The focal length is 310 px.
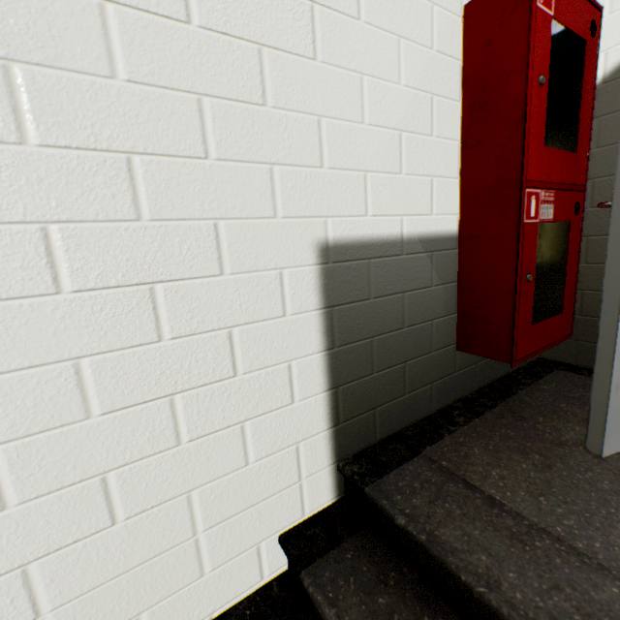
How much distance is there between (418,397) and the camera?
156cm

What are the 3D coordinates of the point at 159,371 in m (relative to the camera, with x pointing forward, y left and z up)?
(0.90, 0.44, -0.18)

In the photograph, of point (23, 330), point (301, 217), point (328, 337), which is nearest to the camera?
point (23, 330)

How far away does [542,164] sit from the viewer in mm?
1348

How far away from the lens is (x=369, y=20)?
1.12 metres

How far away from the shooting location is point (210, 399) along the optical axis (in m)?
0.99

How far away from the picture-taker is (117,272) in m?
0.81

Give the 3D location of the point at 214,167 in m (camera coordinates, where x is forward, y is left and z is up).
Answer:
(0.90, 0.28, 0.42)

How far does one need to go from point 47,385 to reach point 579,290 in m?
2.69

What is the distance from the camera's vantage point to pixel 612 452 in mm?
1234

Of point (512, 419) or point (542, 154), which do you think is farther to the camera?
point (512, 419)

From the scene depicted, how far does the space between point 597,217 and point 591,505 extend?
1658 millimetres

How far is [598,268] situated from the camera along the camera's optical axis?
1.89 metres

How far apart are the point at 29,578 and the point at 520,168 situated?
210 centimetres

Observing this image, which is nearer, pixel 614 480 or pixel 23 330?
pixel 23 330

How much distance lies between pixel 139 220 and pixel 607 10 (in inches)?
104

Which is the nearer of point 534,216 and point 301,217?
point 301,217

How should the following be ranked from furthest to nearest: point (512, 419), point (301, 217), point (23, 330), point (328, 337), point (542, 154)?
1. point (512, 419)
2. point (542, 154)
3. point (328, 337)
4. point (301, 217)
5. point (23, 330)

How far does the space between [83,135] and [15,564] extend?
1.07 m

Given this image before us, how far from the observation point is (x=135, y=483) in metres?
0.90

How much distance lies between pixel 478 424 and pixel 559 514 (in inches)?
20.3

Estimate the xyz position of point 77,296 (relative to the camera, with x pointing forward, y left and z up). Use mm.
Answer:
(773, 579, 33)

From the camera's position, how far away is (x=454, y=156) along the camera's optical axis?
4.81 feet
